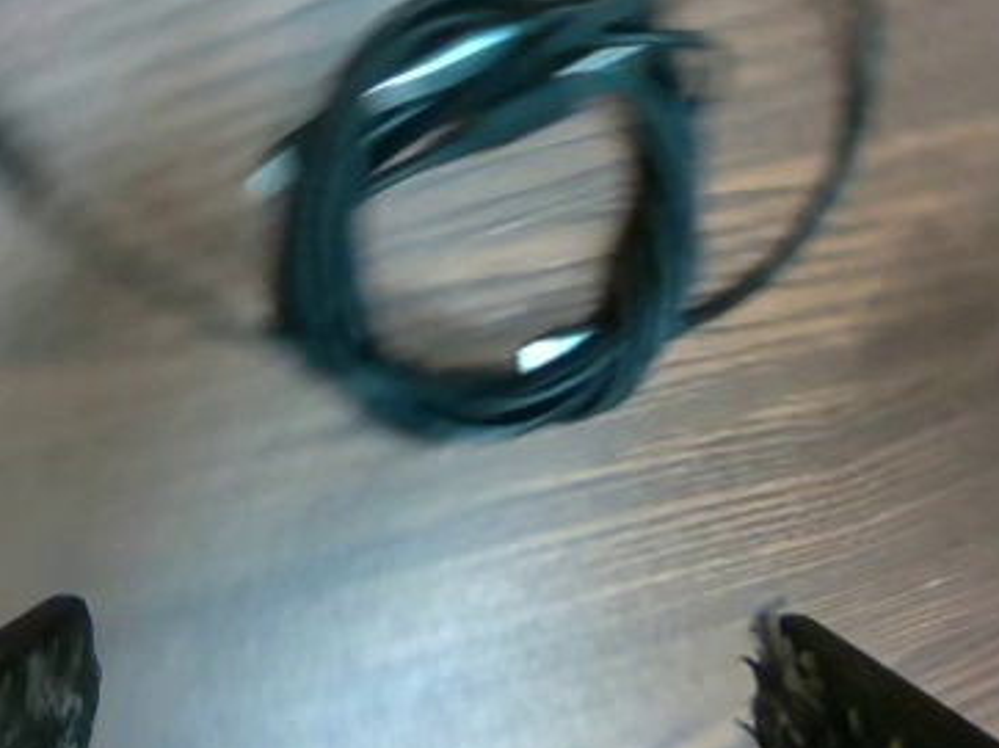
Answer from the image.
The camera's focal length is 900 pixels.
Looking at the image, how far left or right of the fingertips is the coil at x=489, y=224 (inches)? Right: 0.5 in.
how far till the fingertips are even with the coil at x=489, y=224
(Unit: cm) About 14.7 cm.
